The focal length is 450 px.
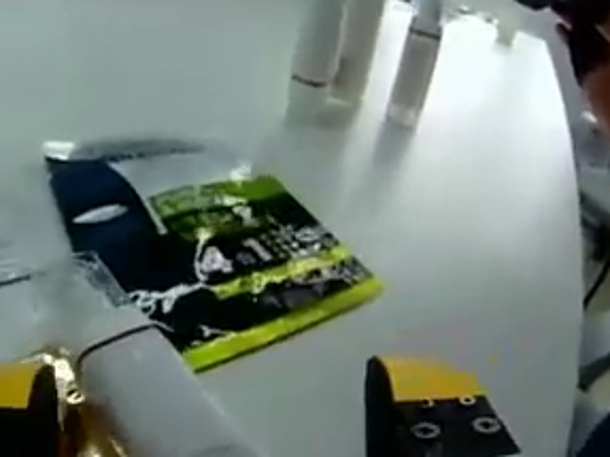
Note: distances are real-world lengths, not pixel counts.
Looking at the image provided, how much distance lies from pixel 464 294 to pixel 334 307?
0.074 metres

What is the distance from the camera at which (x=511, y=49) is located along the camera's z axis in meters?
0.954

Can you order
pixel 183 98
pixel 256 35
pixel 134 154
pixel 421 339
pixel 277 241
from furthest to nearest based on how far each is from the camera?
pixel 256 35
pixel 183 98
pixel 134 154
pixel 277 241
pixel 421 339

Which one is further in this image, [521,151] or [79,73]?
[521,151]

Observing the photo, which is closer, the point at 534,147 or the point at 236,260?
the point at 236,260

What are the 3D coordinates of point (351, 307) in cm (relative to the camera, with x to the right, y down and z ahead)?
(2.1, 3.4, 19.5)

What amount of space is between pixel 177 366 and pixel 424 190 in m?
0.216

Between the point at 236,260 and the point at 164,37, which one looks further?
the point at 164,37

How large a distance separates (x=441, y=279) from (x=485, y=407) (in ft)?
0.448

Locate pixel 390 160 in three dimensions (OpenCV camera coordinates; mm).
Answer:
(61, -46, 316)

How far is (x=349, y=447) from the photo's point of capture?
14.3cm

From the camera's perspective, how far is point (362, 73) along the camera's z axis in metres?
0.362

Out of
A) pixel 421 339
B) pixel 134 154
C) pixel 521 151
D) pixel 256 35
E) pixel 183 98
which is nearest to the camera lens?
pixel 421 339

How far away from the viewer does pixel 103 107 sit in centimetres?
28.2

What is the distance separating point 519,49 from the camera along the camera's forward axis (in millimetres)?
1007

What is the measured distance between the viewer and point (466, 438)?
81mm

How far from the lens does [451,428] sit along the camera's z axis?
8.6cm

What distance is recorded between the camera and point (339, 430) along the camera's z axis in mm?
148

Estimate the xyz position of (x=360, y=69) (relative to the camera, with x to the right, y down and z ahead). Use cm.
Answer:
(5.0, -12.9, 35.8)

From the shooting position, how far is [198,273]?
0.607 ft

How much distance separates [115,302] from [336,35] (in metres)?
0.243

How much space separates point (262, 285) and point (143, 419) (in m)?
0.092

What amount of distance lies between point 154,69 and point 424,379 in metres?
0.345
